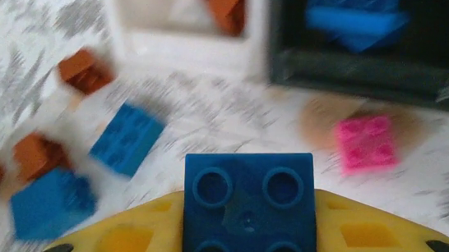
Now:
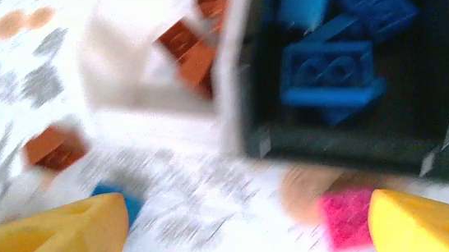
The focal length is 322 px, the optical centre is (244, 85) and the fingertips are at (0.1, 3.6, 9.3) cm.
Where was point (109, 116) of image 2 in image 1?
[141, 36]
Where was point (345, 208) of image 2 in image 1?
[362, 132]
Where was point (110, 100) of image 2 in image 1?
[142, 24]
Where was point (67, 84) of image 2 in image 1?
[106, 1]
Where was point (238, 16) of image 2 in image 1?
out of view
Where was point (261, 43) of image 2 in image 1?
out of view
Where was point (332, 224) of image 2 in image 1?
[347, 146]
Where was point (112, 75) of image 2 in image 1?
[144, 5]
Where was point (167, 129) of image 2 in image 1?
[195, 54]
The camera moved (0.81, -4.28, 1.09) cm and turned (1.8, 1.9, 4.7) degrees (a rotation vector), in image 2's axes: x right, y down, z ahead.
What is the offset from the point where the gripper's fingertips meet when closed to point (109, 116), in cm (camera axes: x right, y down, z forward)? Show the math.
Same point in image 1: (141, 36)
Lens distortion: small
Corrected for the turn = (141, 36) rotated by (-1.8, -1.9, -4.7) degrees = (126, 55)
Parallax in y = 55 - 116 = -61 px
Pixels from centre = 55 - 85 = -30 px
Depth = (focal length * move down - pixels from centre * move ahead) / parallax = (322 * (-4.28) - (-30) * 1.09) / (-61) = (-1378.16 - (-32.7)) / (-61) = -1345.46 / (-61) = 22.1 cm
Right of the camera = (x - centre x) * depth / focal length = (109 - 244) * 22.1 / 322 = -9.3 cm
Down from the camera = (y - centre y) * depth / focal length = (116 - 85) * 22.1 / 322 = 2.1 cm
From the fingertips = (right, down, depth) - fingertips = (-9.3, 2.1, 22.1) - (0.1, 3.6, 9.3) = (-9.4, -1.5, 12.8) cm
Between the fingers? no
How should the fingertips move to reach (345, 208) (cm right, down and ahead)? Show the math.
Same point in image 1: (362, 132)
Lens distortion: small
Corrected for the turn = (362, 132) rotated by (-1.8, -1.9, -4.7) degrees = (354, 132)
Parallax in y = 132 - 208 = -76 px
Pixels from centre = 132 - 85 = 47 px
Depth = (focal length * move down - pixels from centre * move ahead) / parallax = (322 * (-4.28) - 47 * 1.09) / (-76) = (-1378.16 - 51.23) / (-76) = -1429.39 / (-76) = 18.8 cm
Right of the camera = (x - centre x) * depth / focal length = (345 - 244) * 18.8 / 322 = 5.9 cm
Down from the camera = (y - centre y) * depth / focal length = (208 - 85) * 18.8 / 322 = 7.2 cm
From the fingertips = (right, down, depth) - fingertips = (5.9, 7.2, 18.8) - (0.1, 3.6, 9.3) = (5.8, 3.6, 9.5) cm
Between the fingers? no
